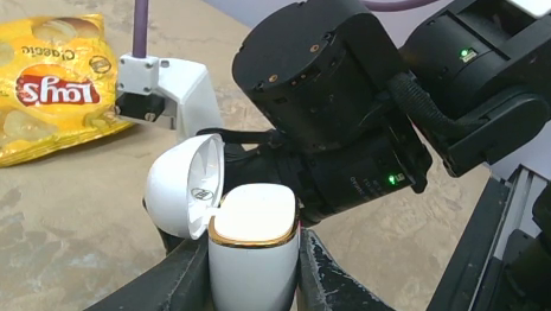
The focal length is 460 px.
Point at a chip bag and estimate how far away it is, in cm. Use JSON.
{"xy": [42, 73], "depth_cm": 49.0}
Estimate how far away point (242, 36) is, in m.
0.793
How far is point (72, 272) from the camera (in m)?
0.346
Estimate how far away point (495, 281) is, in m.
0.490
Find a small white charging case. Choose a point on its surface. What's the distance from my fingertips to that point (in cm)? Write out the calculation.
Where the fingertips would meet: pixel (256, 239), depth: about 14.8 cm
Small white charging case: pixel (255, 227), depth: about 11.2 cm
Forward = object depth - fingertip depth = 11.2 - 14.8 = -3.6 cm
Right of the fingertips: about 0.2 cm
Down from the fingertips: about -0.9 cm
Straight-line distance = sqrt(forward^2 + right^2 + down^2) = sqrt((-3.6)^2 + 0.2^2 + (-0.9)^2) = 3.7 cm
